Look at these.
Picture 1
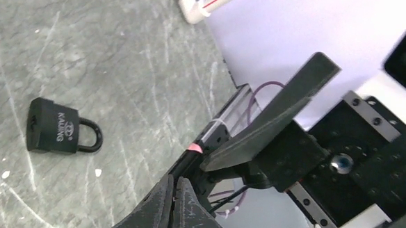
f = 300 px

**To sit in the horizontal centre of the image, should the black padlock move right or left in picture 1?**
right

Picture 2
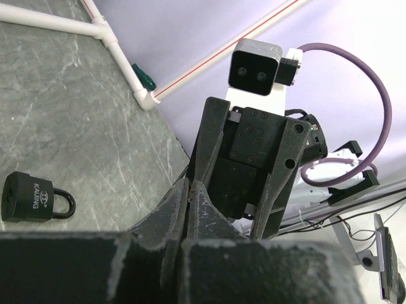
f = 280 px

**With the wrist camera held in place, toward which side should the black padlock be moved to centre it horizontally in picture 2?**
right

